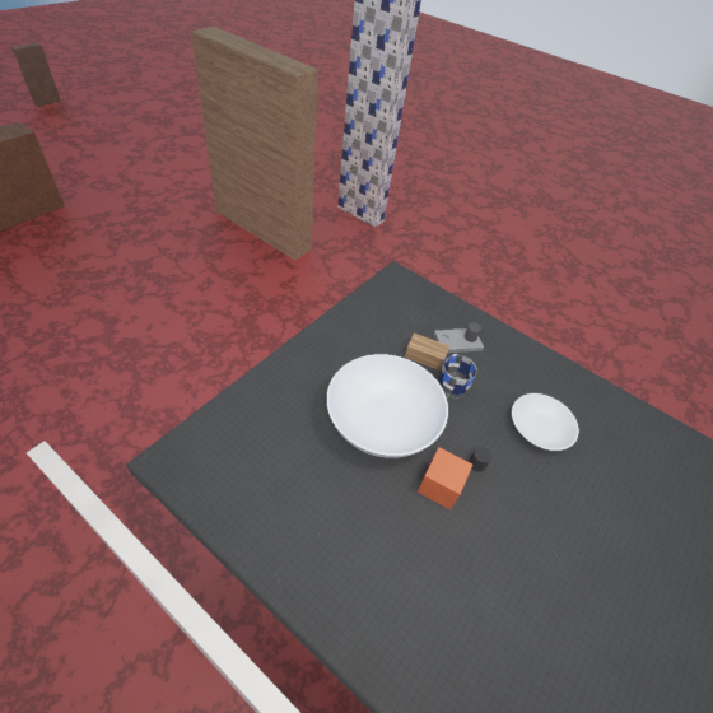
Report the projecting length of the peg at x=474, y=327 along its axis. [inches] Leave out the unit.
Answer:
1.0
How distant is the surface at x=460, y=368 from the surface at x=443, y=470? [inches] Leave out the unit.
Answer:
8.4
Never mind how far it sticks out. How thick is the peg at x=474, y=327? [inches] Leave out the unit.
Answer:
0.9
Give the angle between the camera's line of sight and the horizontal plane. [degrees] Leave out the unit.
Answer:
49
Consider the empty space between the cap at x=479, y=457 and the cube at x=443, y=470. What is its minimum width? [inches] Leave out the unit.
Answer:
1.0
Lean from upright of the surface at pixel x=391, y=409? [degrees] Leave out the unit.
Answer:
89
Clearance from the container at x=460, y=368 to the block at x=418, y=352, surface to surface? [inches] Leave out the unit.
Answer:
0.4
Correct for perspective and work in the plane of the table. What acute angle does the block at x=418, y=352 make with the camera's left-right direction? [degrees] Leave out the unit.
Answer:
22
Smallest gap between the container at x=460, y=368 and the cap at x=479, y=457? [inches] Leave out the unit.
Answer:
4.1
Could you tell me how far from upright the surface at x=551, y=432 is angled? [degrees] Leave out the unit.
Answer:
87
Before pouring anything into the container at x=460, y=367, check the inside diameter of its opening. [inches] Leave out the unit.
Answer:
2.0
